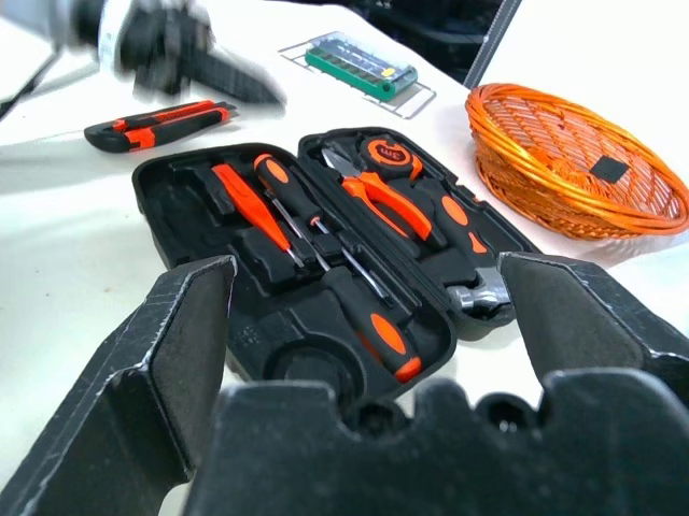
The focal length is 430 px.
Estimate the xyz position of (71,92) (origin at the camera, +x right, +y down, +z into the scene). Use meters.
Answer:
(-0.255, -0.157, 0.400)

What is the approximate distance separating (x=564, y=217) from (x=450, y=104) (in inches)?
11.40

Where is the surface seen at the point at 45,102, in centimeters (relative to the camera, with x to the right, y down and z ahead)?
(-26.4, -14.0, 37.8)

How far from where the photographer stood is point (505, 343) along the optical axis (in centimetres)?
31.7

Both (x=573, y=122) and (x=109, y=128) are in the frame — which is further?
(x=573, y=122)

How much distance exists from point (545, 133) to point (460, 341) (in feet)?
1.233

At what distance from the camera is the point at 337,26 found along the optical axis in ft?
2.522

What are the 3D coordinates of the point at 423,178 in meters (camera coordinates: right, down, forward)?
(0.081, -0.076, 0.411)

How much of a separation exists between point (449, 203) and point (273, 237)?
0.169m

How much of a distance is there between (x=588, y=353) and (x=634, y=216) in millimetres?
427

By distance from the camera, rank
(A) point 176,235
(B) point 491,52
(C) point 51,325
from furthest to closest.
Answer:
1. (B) point 491,52
2. (A) point 176,235
3. (C) point 51,325

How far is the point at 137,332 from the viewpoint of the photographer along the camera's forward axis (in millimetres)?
65

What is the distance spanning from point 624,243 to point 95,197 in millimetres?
527

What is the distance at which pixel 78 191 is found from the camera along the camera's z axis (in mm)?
308

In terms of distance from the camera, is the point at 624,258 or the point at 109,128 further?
the point at 624,258

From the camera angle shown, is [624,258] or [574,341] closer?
[574,341]

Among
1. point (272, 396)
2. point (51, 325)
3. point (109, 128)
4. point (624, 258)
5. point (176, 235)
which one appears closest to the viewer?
point (272, 396)

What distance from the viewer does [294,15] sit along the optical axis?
0.756 m

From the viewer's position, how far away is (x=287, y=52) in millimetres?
626

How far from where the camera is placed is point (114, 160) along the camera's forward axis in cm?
34.6

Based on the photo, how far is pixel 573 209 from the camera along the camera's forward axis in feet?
1.362

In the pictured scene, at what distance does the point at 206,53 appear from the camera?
278 mm

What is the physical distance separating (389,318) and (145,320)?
0.225 metres
